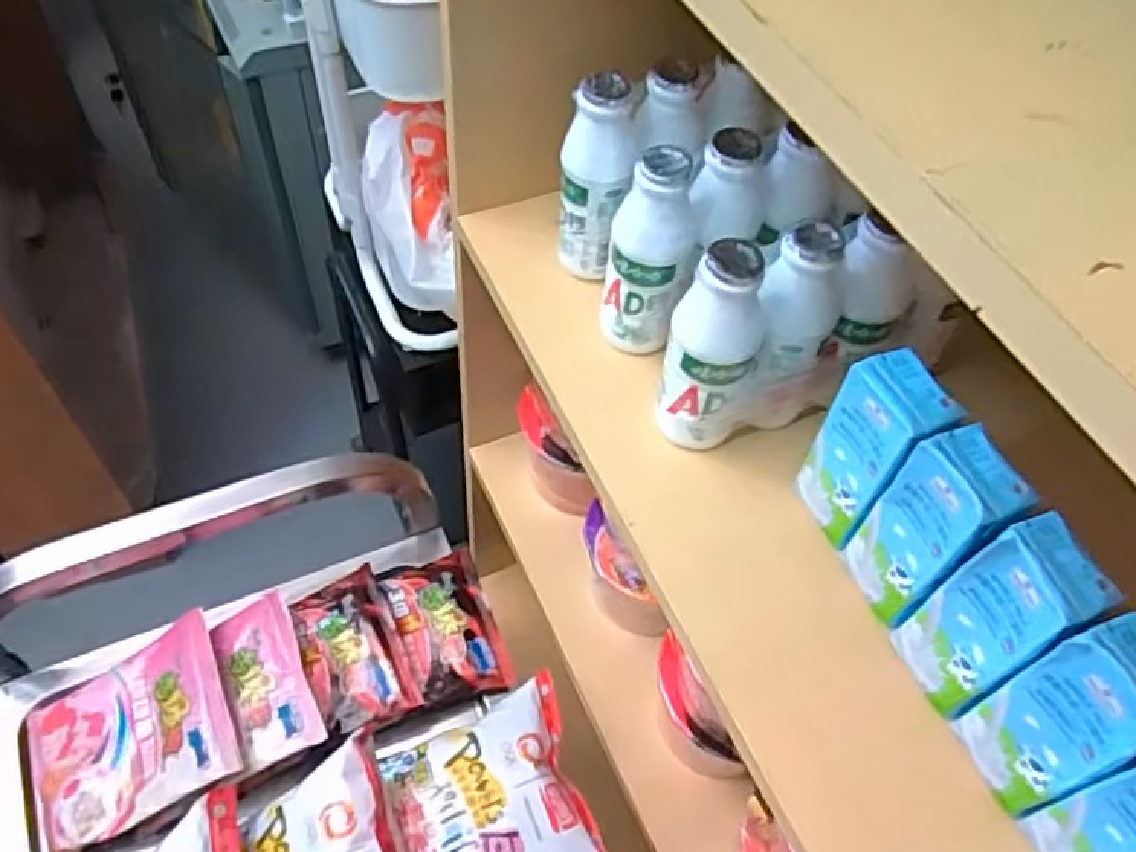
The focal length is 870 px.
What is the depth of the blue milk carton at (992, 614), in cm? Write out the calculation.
Opposite edges: (910, 671), (1086, 551)
Actual span ≈ 10.4 cm
Apparent span = √((1086 - 910)² + (671 - 551)²) = 213 px
Depth = focal length · actual span / apparent span = 870 · 10.4 / 213 = 42.5 cm
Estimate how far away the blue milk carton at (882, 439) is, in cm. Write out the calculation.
Opposite edges: (928, 369), (803, 502)
Actual span ≈ 10.0 cm
Apparent span = √((928 - 803)² + (502 - 369)²) = 183 px
Depth = focal length · actual span / apparent span = 870 · 10.0 / 183 = 47.5 cm
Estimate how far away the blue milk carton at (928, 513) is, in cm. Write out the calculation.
Opposite edges: (856, 582), (1002, 454)
Actual span ≈ 10.0 cm
Apparent span = √((1002 - 856)² + (582 - 454)²) = 194 px
Depth = focal length · actual span / apparent span = 870 · 10.0 / 194 = 44.8 cm
